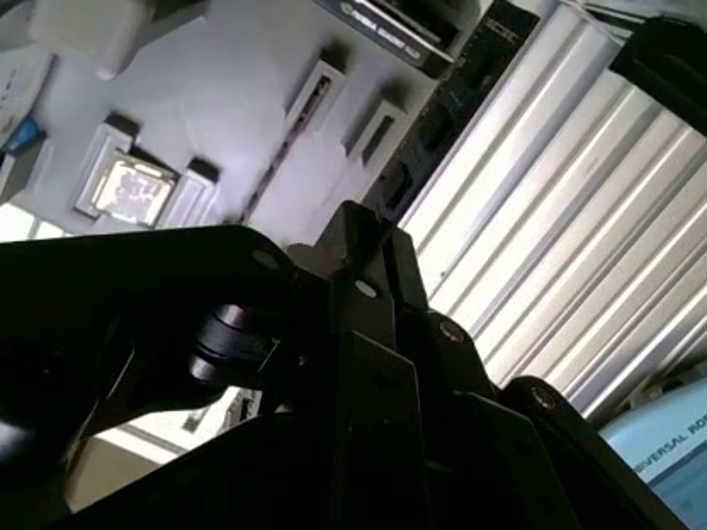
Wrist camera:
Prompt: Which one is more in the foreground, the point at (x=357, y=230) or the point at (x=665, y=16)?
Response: the point at (x=357, y=230)

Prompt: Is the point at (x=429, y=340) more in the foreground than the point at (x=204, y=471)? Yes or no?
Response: no

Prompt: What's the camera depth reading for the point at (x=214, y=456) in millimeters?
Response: 77 mm

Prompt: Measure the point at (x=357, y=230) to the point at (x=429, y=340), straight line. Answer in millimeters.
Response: 37 mm

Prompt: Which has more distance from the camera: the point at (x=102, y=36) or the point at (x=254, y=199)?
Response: the point at (x=254, y=199)

